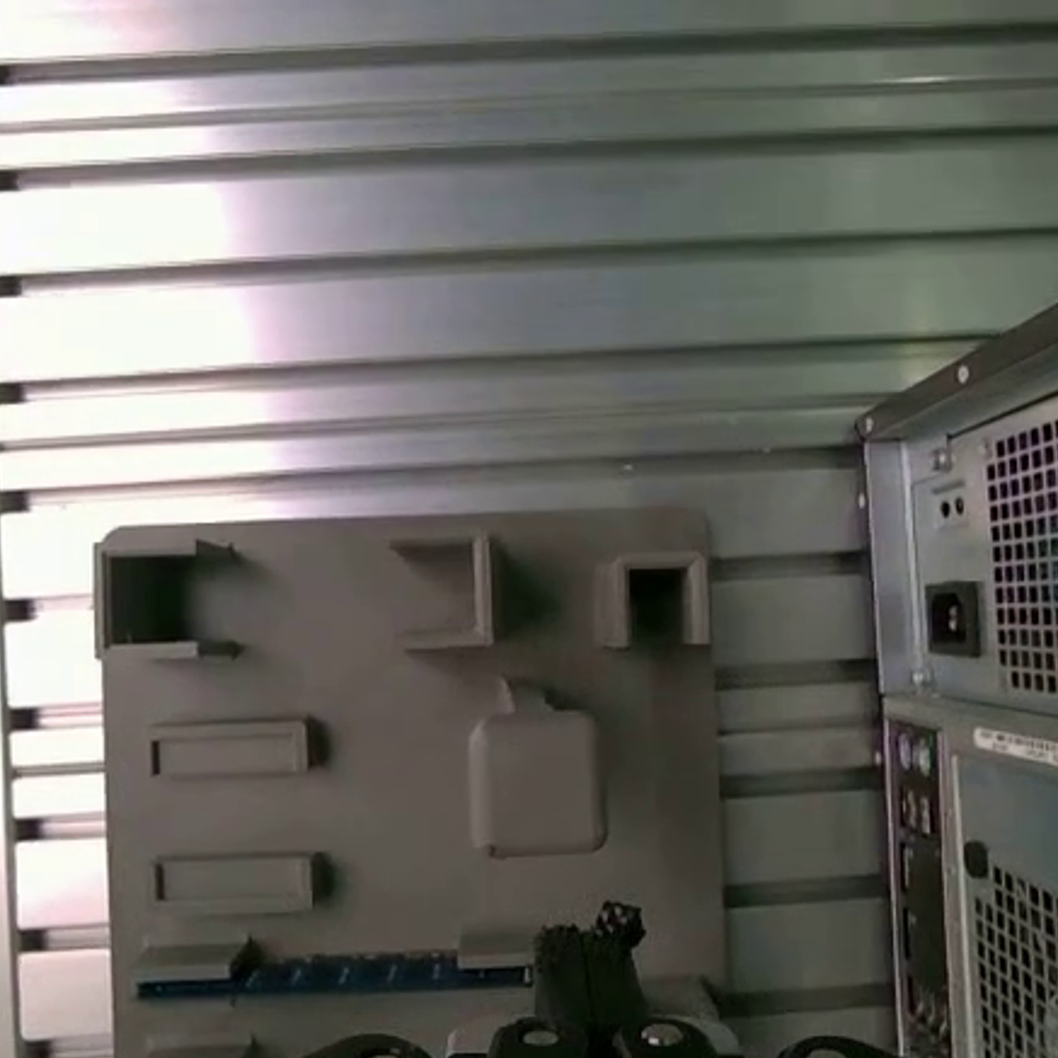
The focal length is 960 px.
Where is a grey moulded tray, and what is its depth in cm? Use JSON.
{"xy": [407, 681], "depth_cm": 33.8}
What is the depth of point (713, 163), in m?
0.355
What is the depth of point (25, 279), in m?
0.351
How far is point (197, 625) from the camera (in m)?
0.338
